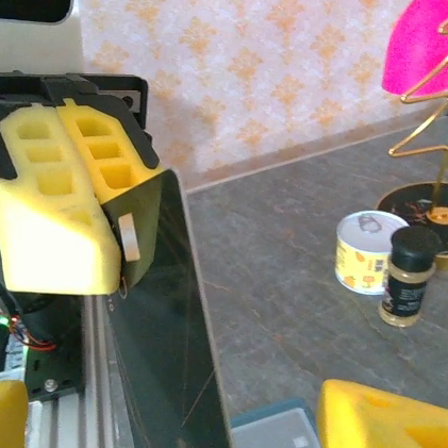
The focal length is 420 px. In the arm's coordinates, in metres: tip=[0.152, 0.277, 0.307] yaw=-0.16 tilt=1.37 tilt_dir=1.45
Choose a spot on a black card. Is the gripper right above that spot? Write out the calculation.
Black card: pixel (158, 315)
Spot straight below the gripper: (174, 399)
Error right in the picture ≈ -0.001 m
Error up in the picture ≈ 0.013 m
Picture right, in the arm's axes = (cos(yaw), sin(yaw)) = (cos(-0.16), sin(-0.16)) = (0.987, -0.159)
Picture up, in the arm's axes = (-sin(yaw), cos(yaw)) = (0.159, 0.987)
Move = error right × picture right + error up × picture up = -0.001 × (0.987, -0.159) + 0.013 × (0.159, 0.987) = (0.001, 0.013) m
Goal = tip + move = (0.152, 0.277) + (0.001, 0.013) = (0.153, 0.290) m
Length of the move = √(0.001² + 0.013²) = 0.013 m
Lined up (within 0.02 m)? 0.013 < 0.02, so yes
